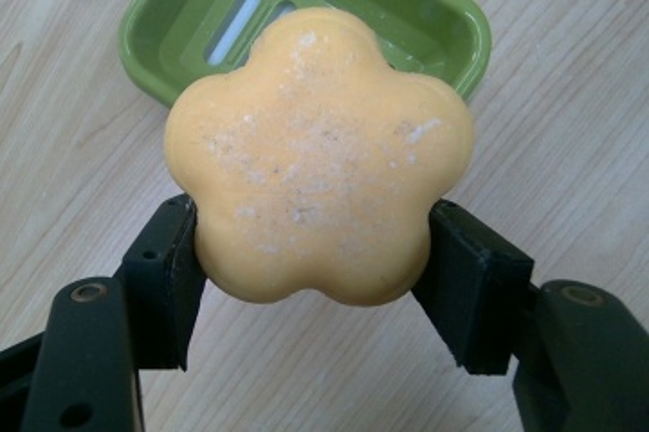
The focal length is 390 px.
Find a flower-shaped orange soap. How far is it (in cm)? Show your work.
Position in the image: (321, 139)
Opposite edges: (195, 82), (426, 255)
Apparent span = sqrt((426 - 195)^2 + (255 - 82)^2) = 289 px
Real span ≈ 5.3 cm
Distance = focal length * real span / apparent span = 390 * 5.3 / 289 = 7.2 cm
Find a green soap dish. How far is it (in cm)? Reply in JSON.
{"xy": [186, 38], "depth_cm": 17.4}
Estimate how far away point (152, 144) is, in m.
0.192
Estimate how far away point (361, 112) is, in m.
0.065
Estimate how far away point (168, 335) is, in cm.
6.9
